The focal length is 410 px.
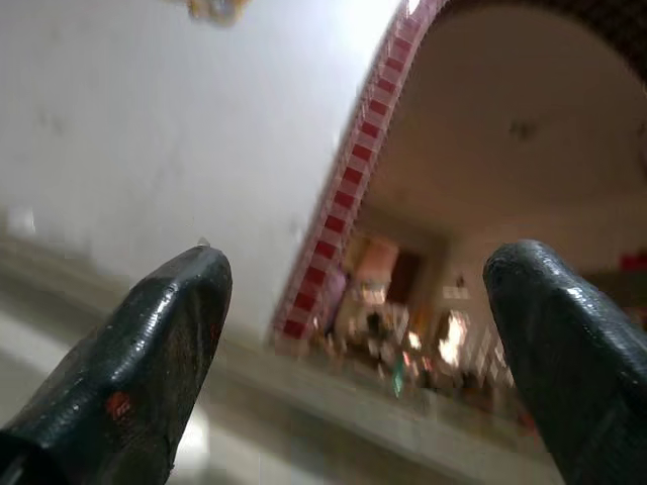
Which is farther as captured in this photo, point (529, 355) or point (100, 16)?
point (100, 16)

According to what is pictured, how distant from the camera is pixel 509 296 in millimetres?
88

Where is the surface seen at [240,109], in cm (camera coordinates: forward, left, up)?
(91.2, 18.6, 28.2)

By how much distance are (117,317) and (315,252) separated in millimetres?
825

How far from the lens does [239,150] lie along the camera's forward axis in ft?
2.92

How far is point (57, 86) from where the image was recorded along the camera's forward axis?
82.6cm

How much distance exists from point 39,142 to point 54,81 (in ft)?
0.43

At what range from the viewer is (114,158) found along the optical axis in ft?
2.71

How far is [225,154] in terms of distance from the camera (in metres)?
0.88

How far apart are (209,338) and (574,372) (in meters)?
0.07

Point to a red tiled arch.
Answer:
(344, 203)

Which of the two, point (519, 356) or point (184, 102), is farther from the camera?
point (184, 102)

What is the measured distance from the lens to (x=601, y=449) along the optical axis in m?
0.06

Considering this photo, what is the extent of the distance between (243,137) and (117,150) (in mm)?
253

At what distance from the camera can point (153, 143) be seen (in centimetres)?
84.3

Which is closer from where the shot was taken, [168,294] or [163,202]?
[168,294]

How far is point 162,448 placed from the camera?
68mm

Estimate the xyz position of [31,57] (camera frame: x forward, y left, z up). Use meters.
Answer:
(0.820, 0.582, 0.358)
